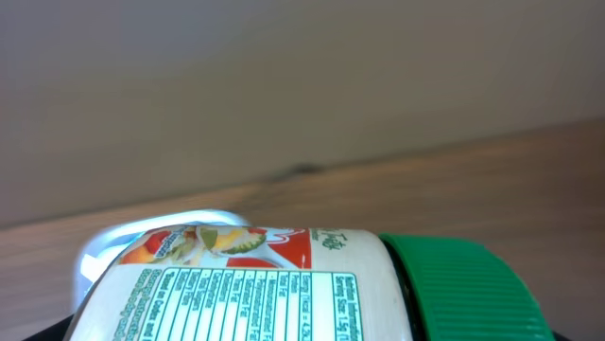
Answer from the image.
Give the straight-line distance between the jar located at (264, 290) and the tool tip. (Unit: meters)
0.041 meters
